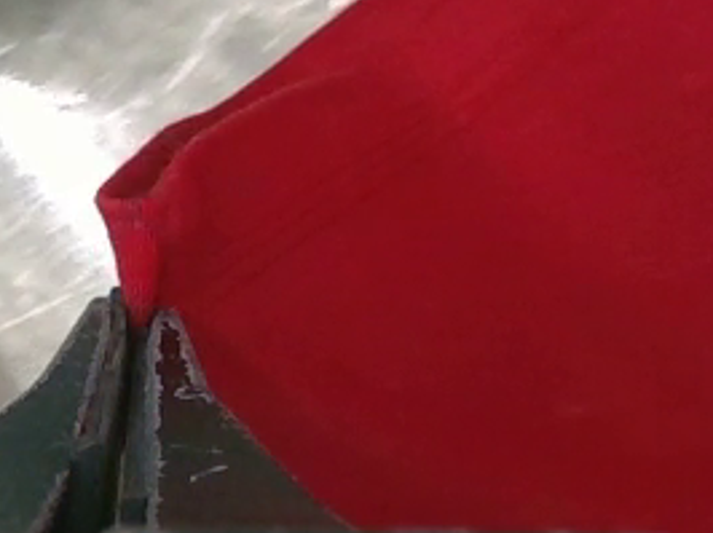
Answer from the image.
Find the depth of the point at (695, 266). Roughly 23.3 cm.
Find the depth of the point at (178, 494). Roughly 8.1 cm.
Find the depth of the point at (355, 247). Roughly 22.8 cm.
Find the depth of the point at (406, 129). Roughly 22.8 cm.
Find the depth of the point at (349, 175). Roughly 22.6 cm.
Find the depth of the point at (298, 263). Roughly 22.6 cm.
